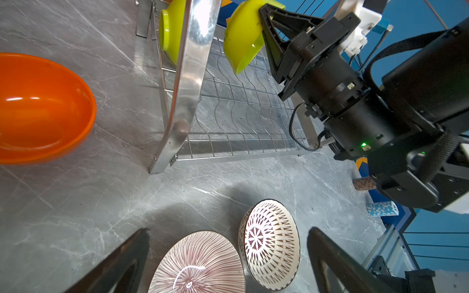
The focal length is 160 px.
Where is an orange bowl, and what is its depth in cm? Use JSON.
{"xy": [47, 103], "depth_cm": 19.0}
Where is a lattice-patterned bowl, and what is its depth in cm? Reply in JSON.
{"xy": [269, 237], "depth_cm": 29.5}
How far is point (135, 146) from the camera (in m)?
0.248
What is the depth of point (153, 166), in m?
0.218
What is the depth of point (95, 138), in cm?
22.5
